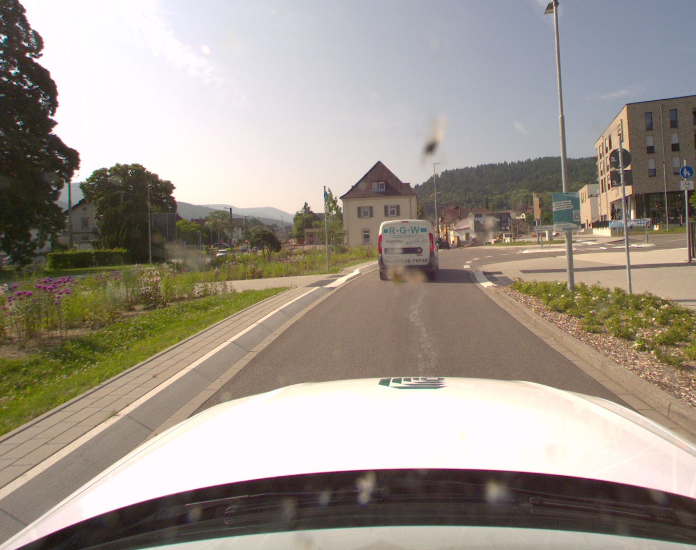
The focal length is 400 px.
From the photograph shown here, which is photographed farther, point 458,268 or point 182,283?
point 458,268

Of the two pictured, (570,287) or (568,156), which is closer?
(568,156)

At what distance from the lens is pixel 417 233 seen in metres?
11.5

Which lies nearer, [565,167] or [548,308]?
[548,308]

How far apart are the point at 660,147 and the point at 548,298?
184 ft

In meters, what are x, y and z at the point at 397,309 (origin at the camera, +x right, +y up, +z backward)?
(0.99, -0.63, -7.71)

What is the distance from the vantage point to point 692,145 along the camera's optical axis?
4392cm

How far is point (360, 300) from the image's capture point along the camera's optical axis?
29.1 ft

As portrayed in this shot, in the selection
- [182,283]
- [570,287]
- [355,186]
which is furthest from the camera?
[355,186]

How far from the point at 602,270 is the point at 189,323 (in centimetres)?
1098

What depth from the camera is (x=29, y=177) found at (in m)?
38.9

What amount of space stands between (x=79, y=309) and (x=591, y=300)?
29.5ft

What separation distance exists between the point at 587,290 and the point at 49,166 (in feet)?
158

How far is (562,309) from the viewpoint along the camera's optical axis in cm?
647

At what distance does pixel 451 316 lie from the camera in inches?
272

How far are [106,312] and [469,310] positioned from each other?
668 centimetres

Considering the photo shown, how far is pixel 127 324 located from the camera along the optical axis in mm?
7432

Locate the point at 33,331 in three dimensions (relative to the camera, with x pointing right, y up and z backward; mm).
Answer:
(-5171, -871, -7785)

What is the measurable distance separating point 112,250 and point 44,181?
1063 centimetres

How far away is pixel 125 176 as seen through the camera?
82523 mm

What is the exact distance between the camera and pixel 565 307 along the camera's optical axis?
6456mm

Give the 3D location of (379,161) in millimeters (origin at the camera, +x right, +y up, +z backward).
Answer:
(5552, 18693, -64822)

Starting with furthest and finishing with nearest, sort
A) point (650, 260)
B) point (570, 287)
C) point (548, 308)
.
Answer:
1. point (650, 260)
2. point (570, 287)
3. point (548, 308)
